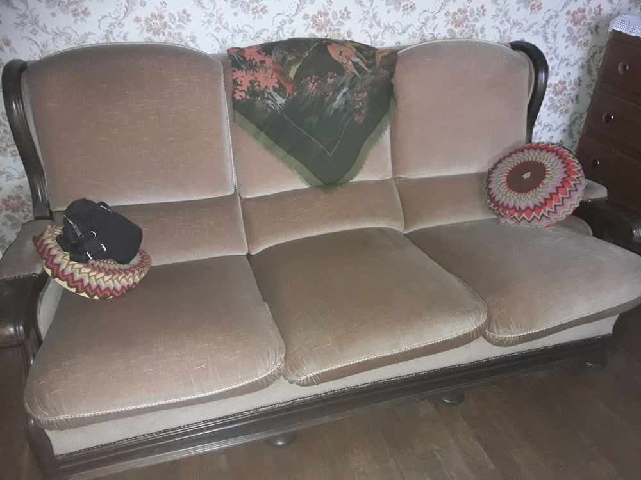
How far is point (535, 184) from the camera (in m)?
1.858
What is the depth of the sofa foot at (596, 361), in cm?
173.3
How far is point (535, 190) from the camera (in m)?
1.858
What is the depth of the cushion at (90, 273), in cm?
145.1
